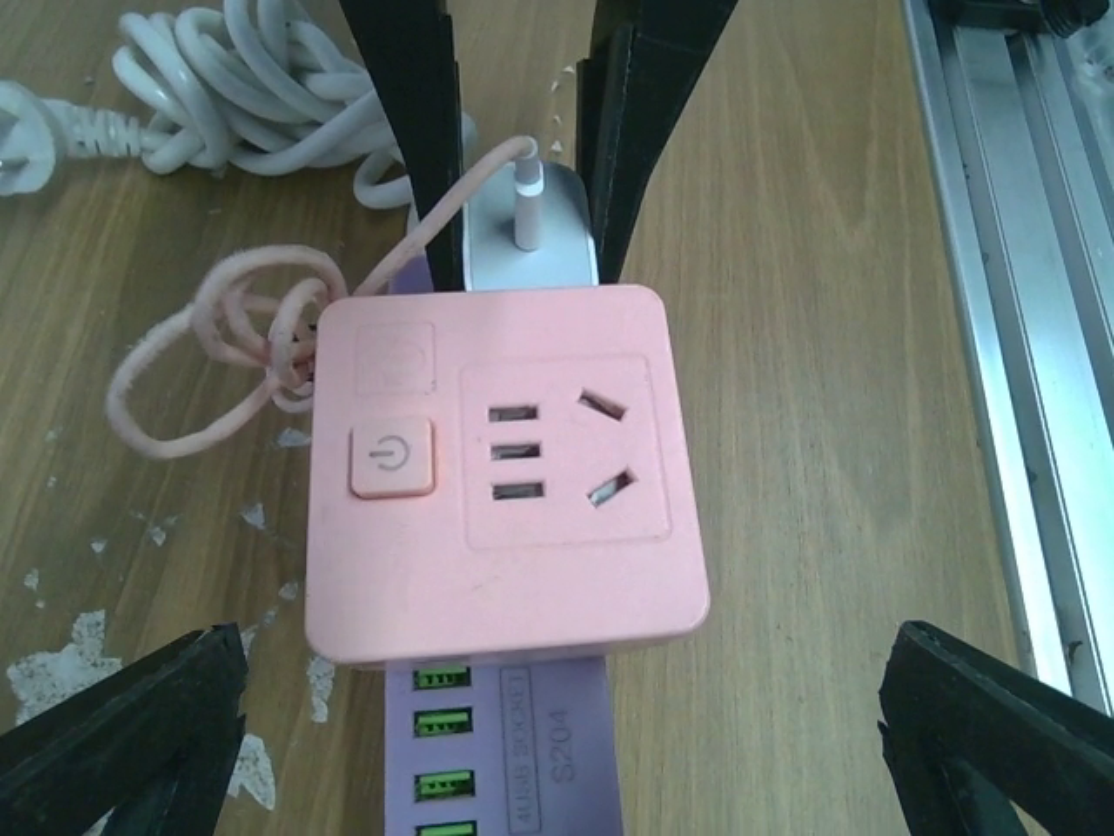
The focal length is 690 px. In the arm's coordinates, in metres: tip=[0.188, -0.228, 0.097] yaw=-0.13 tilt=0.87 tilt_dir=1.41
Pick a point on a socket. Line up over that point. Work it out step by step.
Socket: pixel (507, 471)
Where the gripper would land: (558, 672)
Error right in the picture: about -0.009 m
Error up in the picture: about 0.028 m
Picture right, in the arm's axes = (cos(yaw), sin(yaw)) = (cos(-0.13), sin(-0.13)) = (0.992, -0.130)
Picture up, in the arm's axes = (-sin(yaw), cos(yaw)) = (0.130, 0.992)
Move = error right * picture right + error up * picture up = -0.009 * (0.992, -0.130) + 0.028 * (0.130, 0.992) = (-0.005, 0.029) m
Target = tip + move = (0.188, -0.228) + (-0.005, 0.029) = (0.183, -0.199) m
Length of the move = sqrt((-0.005)^2 + 0.029^2) = 0.029 m
Lined up before moving (within 0.02 m)? 0.029 >= 0.02, so no
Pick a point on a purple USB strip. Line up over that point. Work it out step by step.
Purple USB strip: pixel (514, 748)
Where the gripper would land: (558, 672)
Error right in the picture: about -0.008 m
Error up in the picture: about -0.011 m
Picture right, in the arm's axes = (cos(yaw), sin(yaw)) = (cos(-0.13), sin(-0.13)) = (0.992, -0.130)
Picture up, in the arm's axes = (-sin(yaw), cos(yaw)) = (0.130, 0.992)
Move = error right * picture right + error up * picture up = -0.008 * (0.992, -0.130) + (-0.011) * (0.130, 0.992) = (-0.009, -0.010) m
Target = tip + move = (0.188, -0.228) + (-0.009, -0.010) = (0.179, -0.238) m
Length of the move = sqrt((-0.009)^2 + (-0.010)^2) = 0.013 m
Lined up before moving (within 0.02 m)? 0.013 < 0.02, so yes
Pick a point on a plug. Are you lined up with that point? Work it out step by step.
Plug: pixel (531, 234)
Where the gripper would land: (558, 672)
Error right in the picture: about -0.005 m
Error up in the picture: about 0.083 m
Picture right, in the arm's axes = (cos(yaw), sin(yaw)) = (cos(-0.13), sin(-0.13)) = (0.992, -0.130)
Picture up, in the arm's axes = (-sin(yaw), cos(yaw)) = (0.130, 0.992)
Move = error right * picture right + error up * picture up = -0.005 * (0.992, -0.130) + 0.083 * (0.130, 0.992) = (0.006, 0.083) m
Target = tip + move = (0.188, -0.228) + (0.006, 0.083) = (0.194, -0.145) m
Length of the move = sqrt(0.006^2 + 0.083^2) = 0.083 m
Lined up (within 0.02 m)? 0.083 >= 0.02, so no
